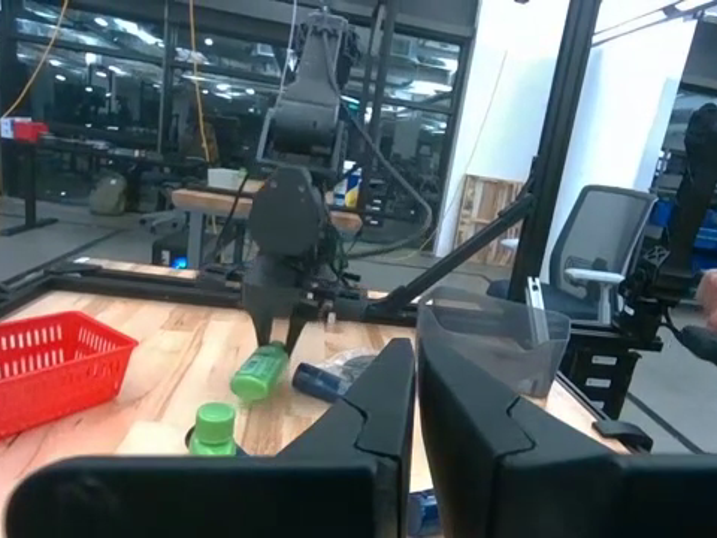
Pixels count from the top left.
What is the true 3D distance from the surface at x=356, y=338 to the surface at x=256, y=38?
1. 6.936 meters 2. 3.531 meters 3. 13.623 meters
2
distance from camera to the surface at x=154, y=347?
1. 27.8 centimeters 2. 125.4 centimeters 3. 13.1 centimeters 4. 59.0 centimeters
4
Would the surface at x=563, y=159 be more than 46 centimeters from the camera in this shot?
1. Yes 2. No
1
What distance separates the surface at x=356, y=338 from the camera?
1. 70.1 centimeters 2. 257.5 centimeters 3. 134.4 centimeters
1
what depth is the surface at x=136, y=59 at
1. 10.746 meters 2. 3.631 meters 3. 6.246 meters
2
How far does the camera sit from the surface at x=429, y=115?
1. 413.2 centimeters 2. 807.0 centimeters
1
